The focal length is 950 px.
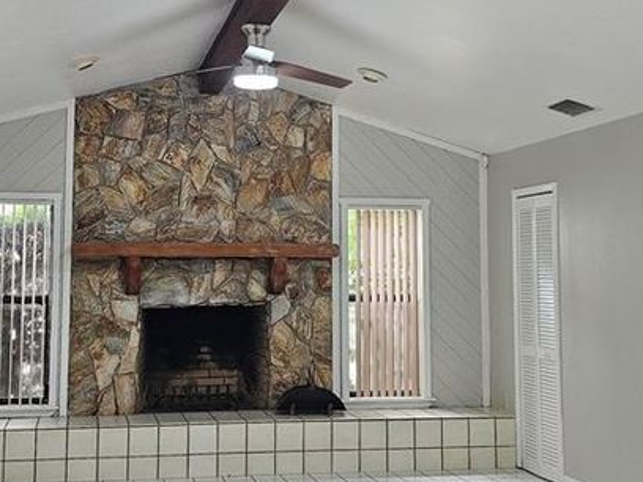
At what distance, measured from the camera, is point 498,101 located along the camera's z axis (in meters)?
5.87

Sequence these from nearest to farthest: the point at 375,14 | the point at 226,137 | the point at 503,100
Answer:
the point at 375,14 → the point at 503,100 → the point at 226,137

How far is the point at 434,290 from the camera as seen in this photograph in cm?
726

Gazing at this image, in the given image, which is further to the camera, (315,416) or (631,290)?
(315,416)

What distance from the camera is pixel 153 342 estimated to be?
725 centimetres

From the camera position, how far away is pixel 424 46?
5.15 metres

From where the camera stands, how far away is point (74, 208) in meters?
6.62

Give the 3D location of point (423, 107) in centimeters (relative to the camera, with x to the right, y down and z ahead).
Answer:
(69, -91, 651)

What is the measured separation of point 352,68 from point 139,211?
1913 mm

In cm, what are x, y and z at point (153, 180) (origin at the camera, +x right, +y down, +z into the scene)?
(-121, -44, 678)

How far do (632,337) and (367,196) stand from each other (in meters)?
2.44

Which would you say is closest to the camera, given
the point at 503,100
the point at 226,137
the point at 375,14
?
the point at 375,14

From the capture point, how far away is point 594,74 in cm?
493

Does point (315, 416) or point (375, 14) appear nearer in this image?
point (375, 14)

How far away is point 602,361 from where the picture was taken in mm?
5703

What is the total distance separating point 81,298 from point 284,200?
163 cm

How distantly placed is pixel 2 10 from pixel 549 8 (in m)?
2.42

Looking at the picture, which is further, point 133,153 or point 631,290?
point 133,153

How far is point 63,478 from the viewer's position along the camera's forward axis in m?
6.06

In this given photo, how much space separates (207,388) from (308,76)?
331 centimetres

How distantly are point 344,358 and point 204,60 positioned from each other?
2410 mm

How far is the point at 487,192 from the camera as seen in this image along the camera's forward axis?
288 inches

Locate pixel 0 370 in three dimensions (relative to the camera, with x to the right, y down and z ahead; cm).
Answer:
(-222, 89, 650)
